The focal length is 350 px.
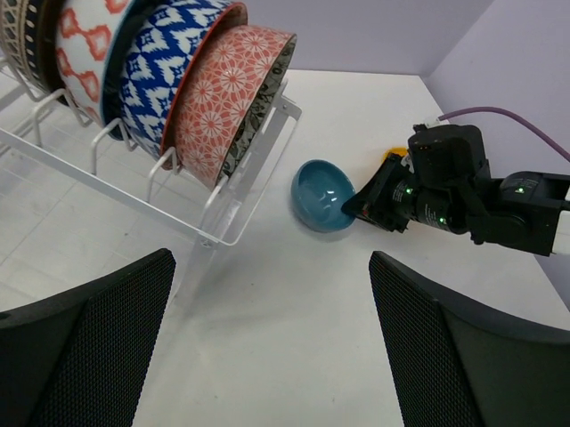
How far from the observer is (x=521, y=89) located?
28.85 inches

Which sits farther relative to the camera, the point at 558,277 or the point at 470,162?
the point at 558,277

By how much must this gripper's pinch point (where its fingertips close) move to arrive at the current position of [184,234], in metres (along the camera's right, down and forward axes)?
(-0.060, -0.005, 0.082)

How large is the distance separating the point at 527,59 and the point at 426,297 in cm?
85.1

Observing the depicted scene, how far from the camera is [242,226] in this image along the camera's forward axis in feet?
1.684

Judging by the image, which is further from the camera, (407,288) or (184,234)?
(184,234)

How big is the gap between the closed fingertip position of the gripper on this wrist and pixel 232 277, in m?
0.336

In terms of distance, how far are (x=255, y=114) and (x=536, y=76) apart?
71.2cm

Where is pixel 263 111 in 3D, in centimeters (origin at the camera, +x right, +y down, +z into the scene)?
(-1.7, -8.7, 28.9)

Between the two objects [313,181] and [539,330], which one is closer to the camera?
[539,330]

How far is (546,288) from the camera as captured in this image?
2.239ft

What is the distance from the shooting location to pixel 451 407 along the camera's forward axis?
0.252ft

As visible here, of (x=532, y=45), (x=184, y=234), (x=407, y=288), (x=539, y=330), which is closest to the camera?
(x=539, y=330)

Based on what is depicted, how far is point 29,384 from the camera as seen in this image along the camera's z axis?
0.220 feet

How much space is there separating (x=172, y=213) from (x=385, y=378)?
37.4cm

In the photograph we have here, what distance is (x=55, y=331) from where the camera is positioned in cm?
7.4

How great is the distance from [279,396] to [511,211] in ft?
1.096

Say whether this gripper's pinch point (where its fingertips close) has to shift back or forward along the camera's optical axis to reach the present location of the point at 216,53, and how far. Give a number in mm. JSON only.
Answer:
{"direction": "forward", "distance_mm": 38}

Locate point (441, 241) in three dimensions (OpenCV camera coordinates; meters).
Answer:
(0.292, 0.048, 0.643)

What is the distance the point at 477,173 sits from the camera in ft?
1.167

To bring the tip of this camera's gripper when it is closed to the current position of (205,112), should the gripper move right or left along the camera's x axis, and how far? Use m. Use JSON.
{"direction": "left", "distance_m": 0.036}

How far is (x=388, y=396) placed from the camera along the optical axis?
0.470 metres

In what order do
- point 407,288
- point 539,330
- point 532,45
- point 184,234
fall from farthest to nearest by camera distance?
point 532,45 > point 184,234 > point 407,288 > point 539,330

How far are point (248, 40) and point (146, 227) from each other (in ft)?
1.101

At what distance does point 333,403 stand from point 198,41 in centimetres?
43.5

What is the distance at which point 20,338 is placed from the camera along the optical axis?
2.54 inches

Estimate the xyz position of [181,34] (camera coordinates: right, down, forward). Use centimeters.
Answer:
(-5.3, -9.3, 17.7)
